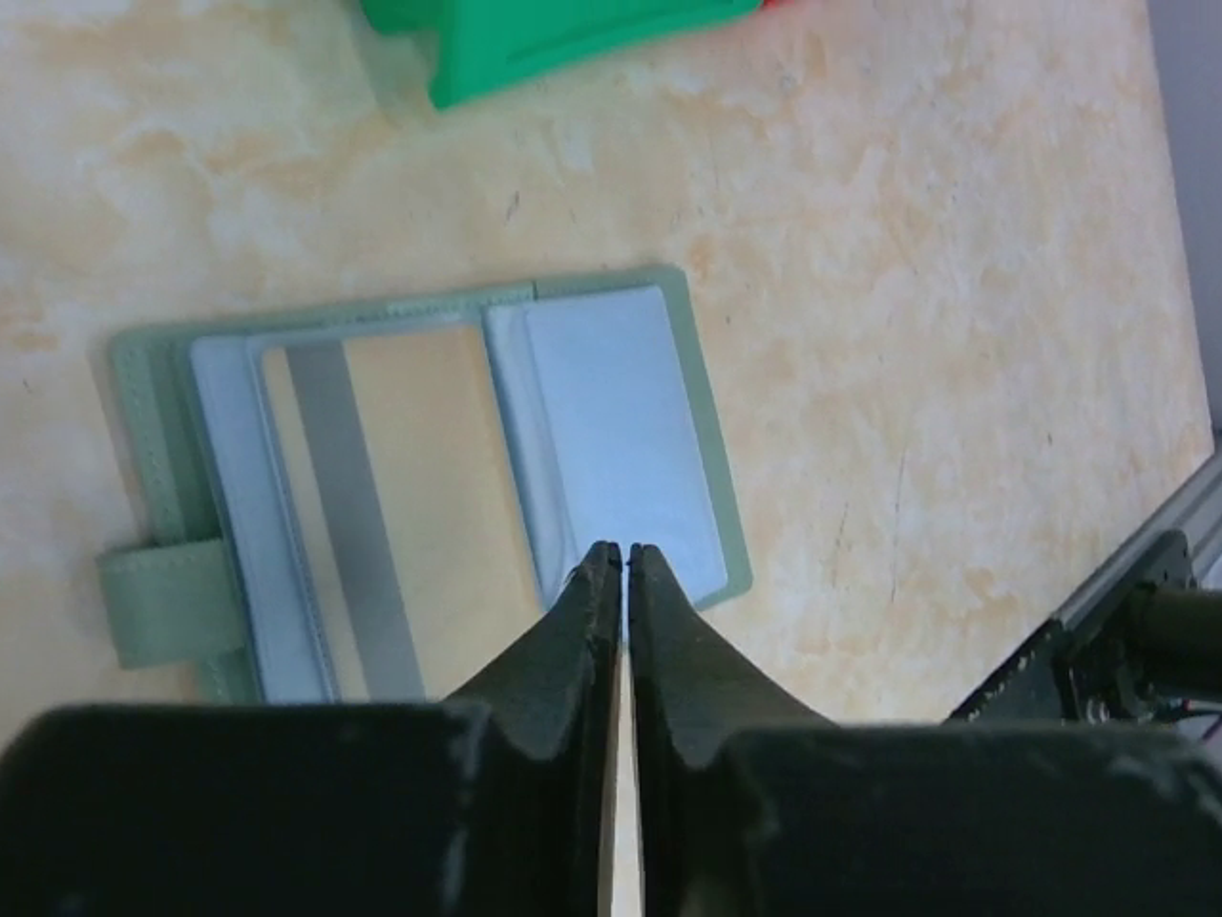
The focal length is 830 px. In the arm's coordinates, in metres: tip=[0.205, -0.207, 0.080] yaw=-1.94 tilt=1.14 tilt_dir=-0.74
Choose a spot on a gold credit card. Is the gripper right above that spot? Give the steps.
Gold credit card: at (413, 501)
Going straight down, the gripper lands at: (467, 568)
Offset right in the picture ≈ -0.015 m
Offset up in the picture ≈ 0.014 m
Picture right, in the arm's axes = (cos(yaw), sin(yaw)) = (cos(-1.94), sin(-1.94)) = (-0.361, -0.933)
Picture up, in the arm's axes = (-sin(yaw), cos(yaw)) = (0.933, -0.361)
Move = offset right × picture right + offset up × picture up = -0.015 × (-0.361, -0.933) + 0.014 × (0.933, -0.361) = (0.018, 0.009) m
Target = tip + move = (0.205, -0.207) + (0.018, 0.009) = (0.223, -0.198) m
Distance to move = √(0.018² + 0.009²) = 0.02012 m
Lined up (within 0.02 m)? 0.02012 ≥ 0.02, so no
